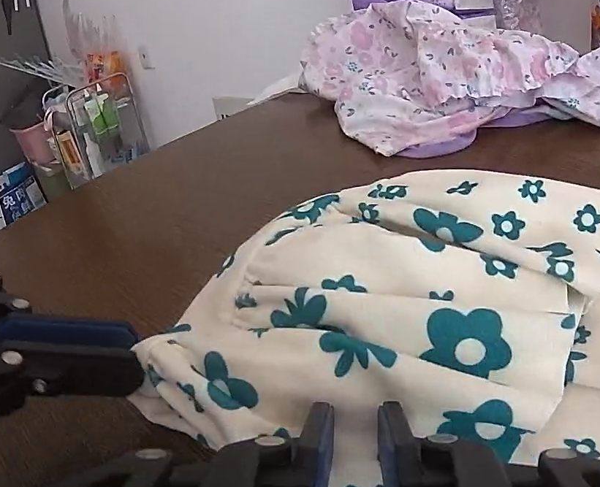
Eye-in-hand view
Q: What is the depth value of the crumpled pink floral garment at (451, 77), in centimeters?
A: The crumpled pink floral garment at (451, 77) sits about 40.8 centimeters away.
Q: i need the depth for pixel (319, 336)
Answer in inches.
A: I'd estimate 6.8 inches.
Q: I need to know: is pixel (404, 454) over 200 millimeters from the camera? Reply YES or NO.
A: NO
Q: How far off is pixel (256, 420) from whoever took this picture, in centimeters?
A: The depth is 16.3 centimeters.
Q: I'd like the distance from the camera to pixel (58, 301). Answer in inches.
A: The camera is 12.6 inches from pixel (58, 301).
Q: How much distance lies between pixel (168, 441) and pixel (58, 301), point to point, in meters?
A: The distance is about 0.162 meters.
